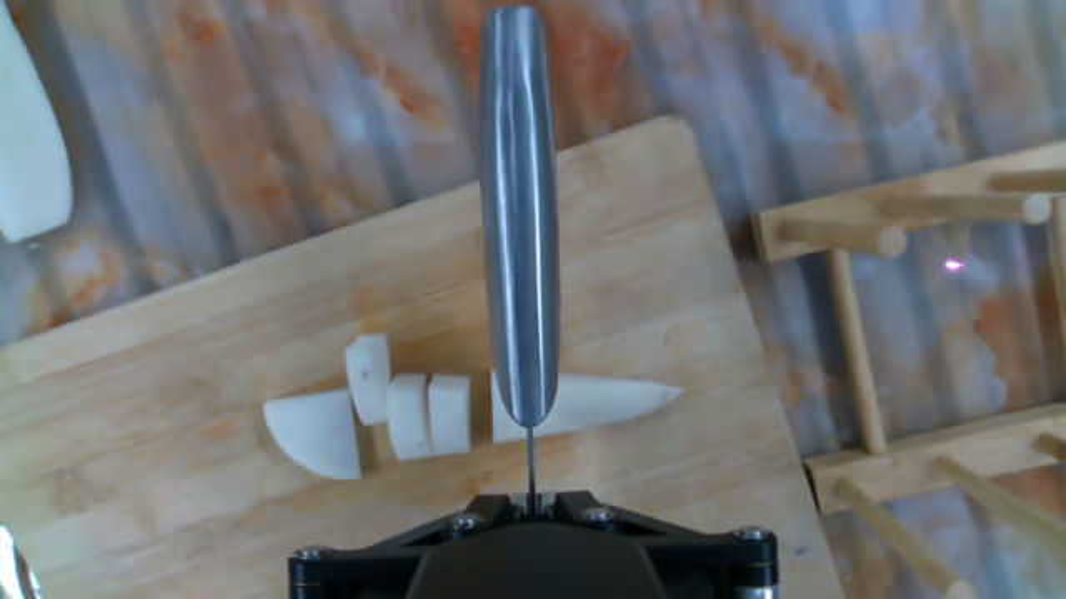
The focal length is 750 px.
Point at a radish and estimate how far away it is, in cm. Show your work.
Location: (308, 421)
Opposite edges: (278, 444), (356, 433)
Span in the image = sqrt((356 - 278)**2 + (444 - 433)**2) = 79 px
Real span ~ 3.2 cm
Depth = focal length * real span / span in the image = 750 * 3.2 / 79 = 30.4 cm
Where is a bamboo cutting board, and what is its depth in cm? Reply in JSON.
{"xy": [160, 506], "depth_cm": 33.2}
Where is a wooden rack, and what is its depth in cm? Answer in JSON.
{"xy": [953, 460], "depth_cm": 32.4}
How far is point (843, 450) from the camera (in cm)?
34.3
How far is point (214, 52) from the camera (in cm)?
32.4
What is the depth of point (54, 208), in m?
0.32
